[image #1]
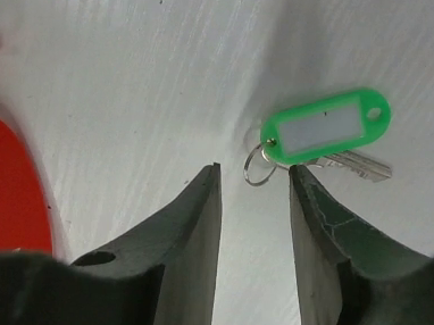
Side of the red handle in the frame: left.
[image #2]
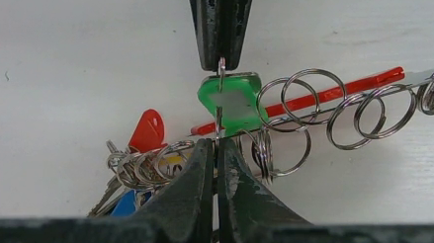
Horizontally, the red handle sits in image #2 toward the right.
